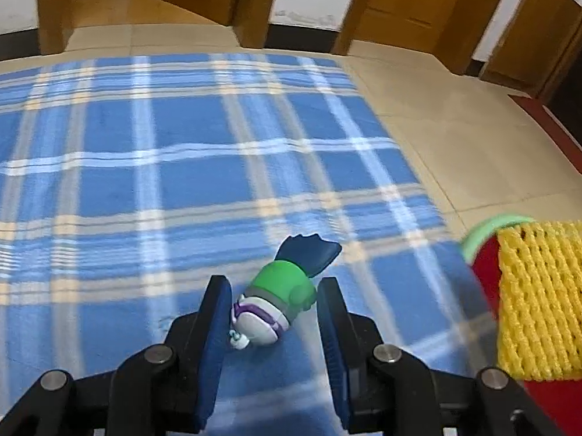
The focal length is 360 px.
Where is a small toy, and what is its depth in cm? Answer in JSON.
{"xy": [280, 292], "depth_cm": 11.0}
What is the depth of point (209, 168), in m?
0.212
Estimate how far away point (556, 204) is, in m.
1.315
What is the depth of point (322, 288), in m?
0.109
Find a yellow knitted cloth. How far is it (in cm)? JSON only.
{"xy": [559, 268], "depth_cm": 12.8}
